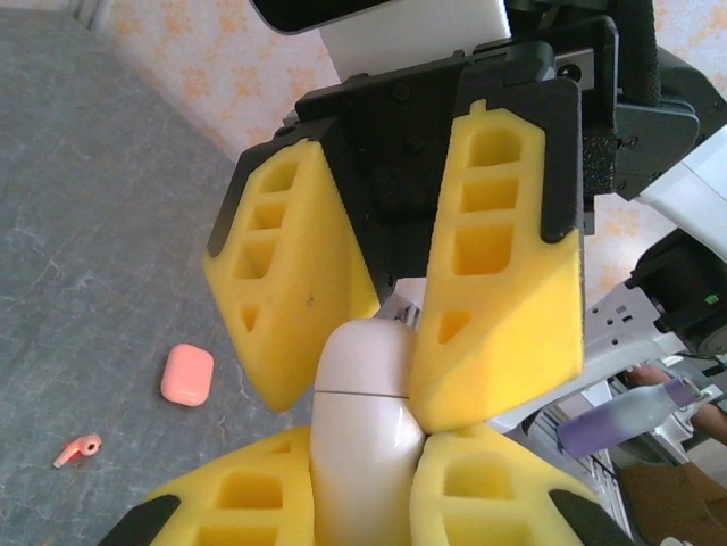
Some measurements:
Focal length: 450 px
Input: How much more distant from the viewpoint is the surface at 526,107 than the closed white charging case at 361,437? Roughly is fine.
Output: approx. 20 mm
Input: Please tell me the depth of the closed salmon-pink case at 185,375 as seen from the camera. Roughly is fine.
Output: approx. 418 mm
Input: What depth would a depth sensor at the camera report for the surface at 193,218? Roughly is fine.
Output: approx. 583 mm
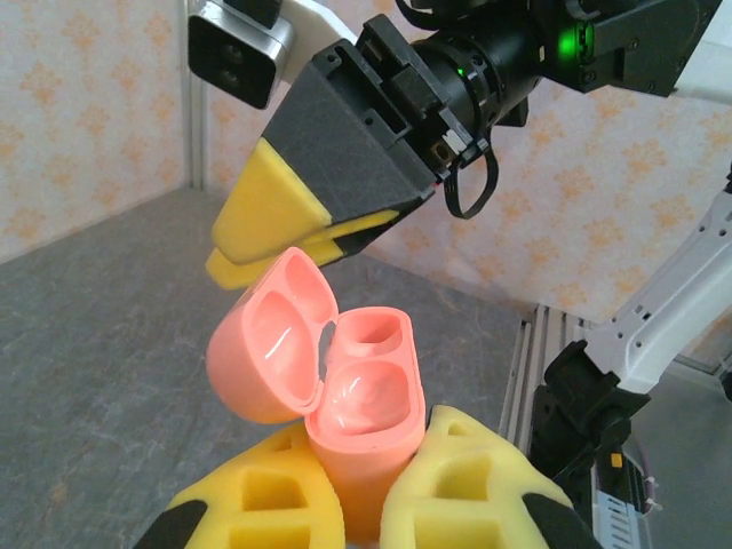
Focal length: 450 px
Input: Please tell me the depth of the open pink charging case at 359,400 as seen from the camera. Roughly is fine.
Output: approx. 86 mm
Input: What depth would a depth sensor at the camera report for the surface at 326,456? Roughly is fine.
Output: approx. 73 mm
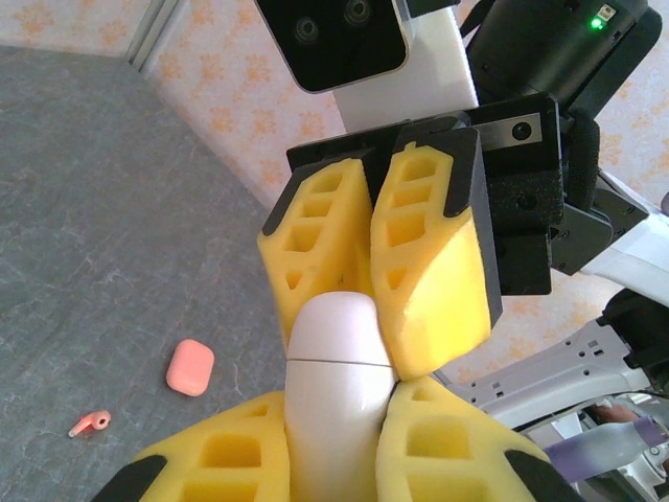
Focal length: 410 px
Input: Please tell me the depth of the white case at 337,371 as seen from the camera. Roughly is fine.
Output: approx. 73 mm
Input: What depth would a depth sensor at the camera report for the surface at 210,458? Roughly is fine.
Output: approx. 68 mm
